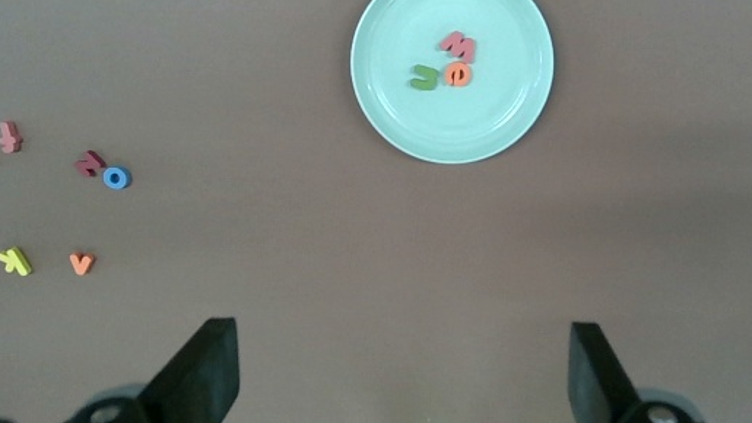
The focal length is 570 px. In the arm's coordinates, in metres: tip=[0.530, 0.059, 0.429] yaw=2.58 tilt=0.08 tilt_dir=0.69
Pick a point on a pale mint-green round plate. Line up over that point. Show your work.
Pale mint-green round plate: at (447, 123)
Going straight down, the gripper lands at: (442, 106)
Gap right in the image ≈ 0.006 m
Gap up in the image ≈ -0.019 m
Image right, in the arm's axes = (cos(yaw), sin(yaw)) = (cos(2.58), sin(2.58)) = (-0.846, 0.533)
Image up, in the arm's axes = (-sin(yaw), cos(yaw)) = (-0.533, -0.846)
Move = gap right × image right + gap up × image up = 0.006 × (-0.846, 0.533) + (-0.019) × (-0.533, -0.846) = (0.005, 0.019) m
Goal = tip + move = (0.530, 0.059) + (0.005, 0.019) = (0.535, 0.078) m
Length of the move = √(0.005² + 0.019²) = 0.01965 m
Already lined up (within 0.02 m)? 0.01965 < 0.02, so yes
